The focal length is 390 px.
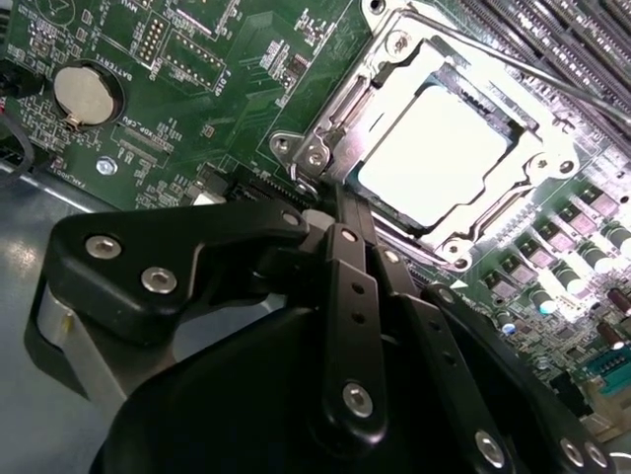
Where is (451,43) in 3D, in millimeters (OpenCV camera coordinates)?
(44, -62, 126)

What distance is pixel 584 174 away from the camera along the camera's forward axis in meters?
0.15

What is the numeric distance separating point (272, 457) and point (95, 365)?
3.5 cm

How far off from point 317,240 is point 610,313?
0.16 m

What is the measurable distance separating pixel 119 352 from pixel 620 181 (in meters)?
0.18

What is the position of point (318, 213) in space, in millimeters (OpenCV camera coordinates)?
(2, -7, 138)

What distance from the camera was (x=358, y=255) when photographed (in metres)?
0.11

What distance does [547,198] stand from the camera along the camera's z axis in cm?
15.8

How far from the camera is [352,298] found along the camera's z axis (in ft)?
0.29

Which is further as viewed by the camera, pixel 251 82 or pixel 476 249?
pixel 476 249

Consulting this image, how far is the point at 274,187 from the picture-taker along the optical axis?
157mm

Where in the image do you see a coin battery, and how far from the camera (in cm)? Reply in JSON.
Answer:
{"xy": [88, 90], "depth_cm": 13.3}

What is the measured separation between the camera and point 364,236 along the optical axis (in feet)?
0.42

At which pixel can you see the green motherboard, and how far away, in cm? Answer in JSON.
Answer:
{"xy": [218, 109], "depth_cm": 14.2}

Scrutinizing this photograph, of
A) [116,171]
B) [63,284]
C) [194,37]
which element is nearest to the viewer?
[63,284]

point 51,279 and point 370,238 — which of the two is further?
point 370,238

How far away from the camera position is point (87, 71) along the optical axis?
0.426 ft

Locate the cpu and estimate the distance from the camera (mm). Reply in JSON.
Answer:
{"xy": [433, 149], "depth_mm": 140}

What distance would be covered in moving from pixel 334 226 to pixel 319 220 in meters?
0.01

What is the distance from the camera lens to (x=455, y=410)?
7.1cm
